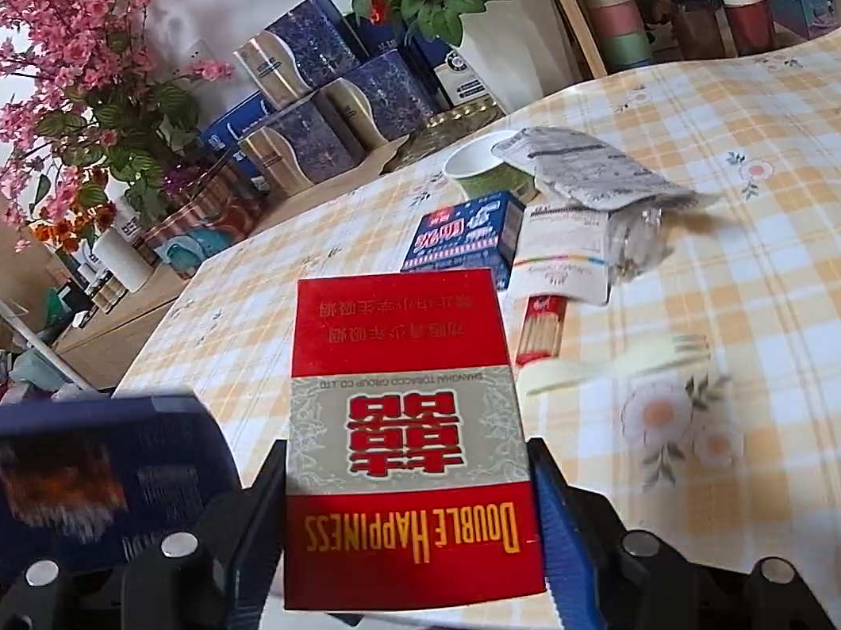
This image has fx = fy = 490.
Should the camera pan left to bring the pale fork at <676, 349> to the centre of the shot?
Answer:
No.
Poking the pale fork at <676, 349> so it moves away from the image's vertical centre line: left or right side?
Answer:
Left.
